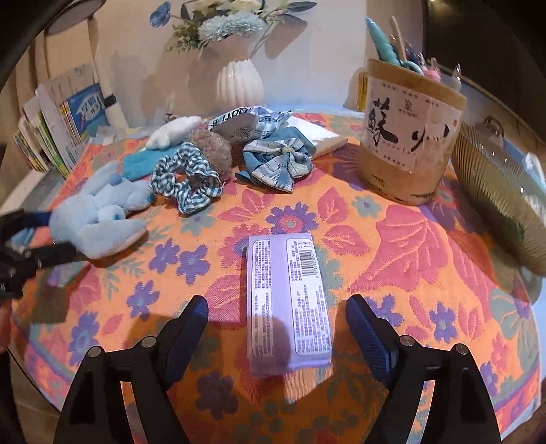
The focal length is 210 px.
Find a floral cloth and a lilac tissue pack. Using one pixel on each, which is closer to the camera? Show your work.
Floral cloth: at (392, 239), depth ≈ 14.4 cm
Lilac tissue pack: at (290, 301), depth ≈ 10.0 cm
Comparison: 10.0 < 14.4
Closer to the camera: lilac tissue pack
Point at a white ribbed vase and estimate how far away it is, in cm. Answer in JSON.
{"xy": [239, 84], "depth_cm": 28.1}
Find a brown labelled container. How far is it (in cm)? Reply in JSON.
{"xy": [410, 137], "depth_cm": 12.4}
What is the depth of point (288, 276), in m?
0.109
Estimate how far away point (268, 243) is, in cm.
12.7
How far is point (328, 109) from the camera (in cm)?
37.5
